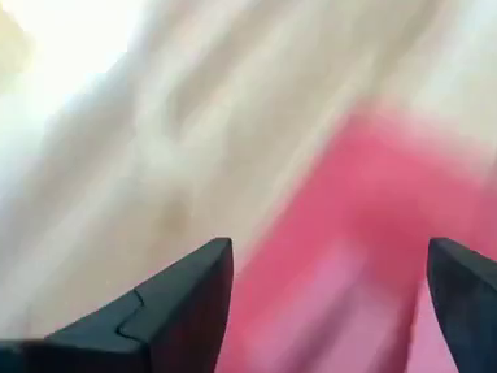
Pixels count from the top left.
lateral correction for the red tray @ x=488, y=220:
right
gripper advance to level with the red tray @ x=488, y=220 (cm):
10.8
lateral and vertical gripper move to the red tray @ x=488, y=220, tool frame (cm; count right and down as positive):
9.2, 3.8
